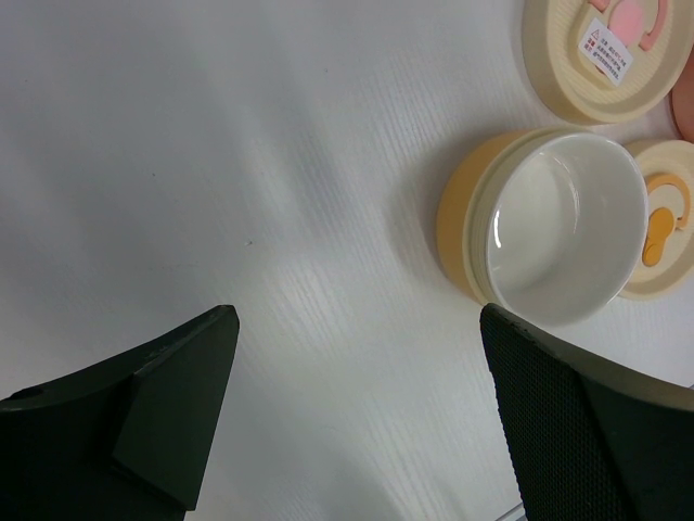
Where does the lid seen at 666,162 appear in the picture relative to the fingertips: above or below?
above

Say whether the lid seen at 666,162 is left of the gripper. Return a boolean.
false

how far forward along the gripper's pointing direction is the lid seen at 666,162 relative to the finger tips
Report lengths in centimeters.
16 centimeters

